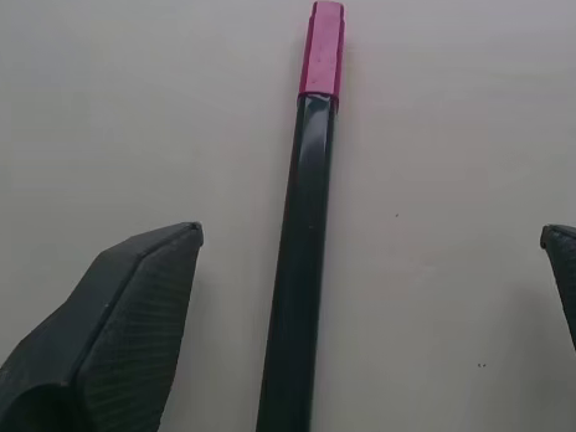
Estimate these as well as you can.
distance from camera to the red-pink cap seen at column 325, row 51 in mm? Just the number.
123
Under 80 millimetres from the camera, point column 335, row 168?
No
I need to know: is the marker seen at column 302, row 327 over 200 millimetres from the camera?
No
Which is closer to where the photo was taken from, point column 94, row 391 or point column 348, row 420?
point column 94, row 391
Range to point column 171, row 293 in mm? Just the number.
86
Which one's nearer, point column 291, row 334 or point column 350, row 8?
point column 291, row 334
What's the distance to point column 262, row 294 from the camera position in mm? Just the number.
109
